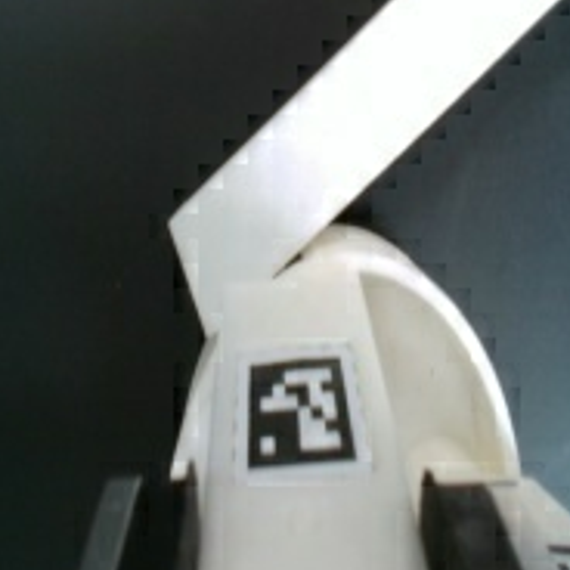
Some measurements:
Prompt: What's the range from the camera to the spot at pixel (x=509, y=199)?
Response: 6.4 in

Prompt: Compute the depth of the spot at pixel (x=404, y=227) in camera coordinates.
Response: 6.4 in

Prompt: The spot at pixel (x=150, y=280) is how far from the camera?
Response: 6.2 in

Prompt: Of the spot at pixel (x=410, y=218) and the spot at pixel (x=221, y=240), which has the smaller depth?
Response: the spot at pixel (x=221, y=240)

